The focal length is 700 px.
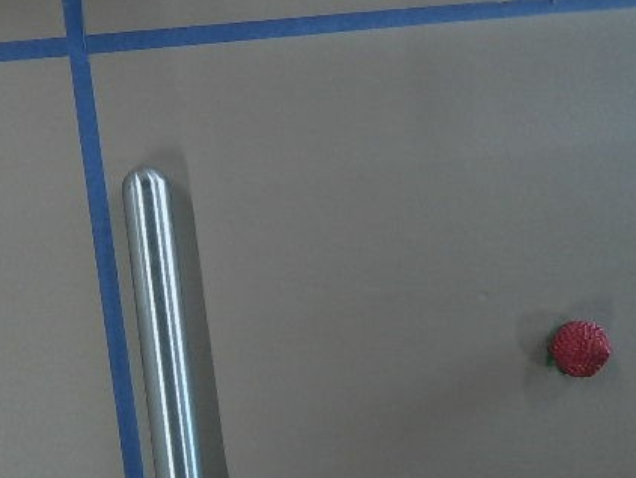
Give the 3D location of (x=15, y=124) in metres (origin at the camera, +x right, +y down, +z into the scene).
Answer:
(-0.156, -0.059, 0.353)

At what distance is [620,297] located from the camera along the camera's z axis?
425 mm

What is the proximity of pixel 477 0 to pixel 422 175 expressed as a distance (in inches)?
4.07

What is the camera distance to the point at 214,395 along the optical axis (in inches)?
14.73

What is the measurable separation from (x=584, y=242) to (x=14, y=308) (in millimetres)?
320

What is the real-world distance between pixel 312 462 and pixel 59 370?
0.146 metres

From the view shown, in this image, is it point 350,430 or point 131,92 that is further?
point 350,430

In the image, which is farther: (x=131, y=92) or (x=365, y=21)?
(x=365, y=21)

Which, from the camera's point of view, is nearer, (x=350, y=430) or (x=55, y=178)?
(x=55, y=178)

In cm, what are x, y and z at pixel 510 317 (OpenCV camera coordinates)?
(10.9, 4.5, 41.0)

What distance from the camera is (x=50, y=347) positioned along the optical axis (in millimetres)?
356

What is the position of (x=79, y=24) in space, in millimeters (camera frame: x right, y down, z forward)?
(-125, -112, 360)

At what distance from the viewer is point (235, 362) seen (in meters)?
0.377

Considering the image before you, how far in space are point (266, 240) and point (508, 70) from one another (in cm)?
16.9

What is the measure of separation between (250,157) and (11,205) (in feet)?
0.420

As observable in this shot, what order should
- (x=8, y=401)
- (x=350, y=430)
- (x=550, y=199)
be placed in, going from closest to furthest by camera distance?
(x=8, y=401) → (x=350, y=430) → (x=550, y=199)

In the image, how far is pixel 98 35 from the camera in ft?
1.189

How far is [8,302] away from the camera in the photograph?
351 mm

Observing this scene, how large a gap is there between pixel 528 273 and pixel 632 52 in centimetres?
14.3

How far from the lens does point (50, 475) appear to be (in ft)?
1.165

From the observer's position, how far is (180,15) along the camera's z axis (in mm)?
372

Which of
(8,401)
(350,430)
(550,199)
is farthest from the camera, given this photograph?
(550,199)

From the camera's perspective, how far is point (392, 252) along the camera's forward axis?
39.6 cm
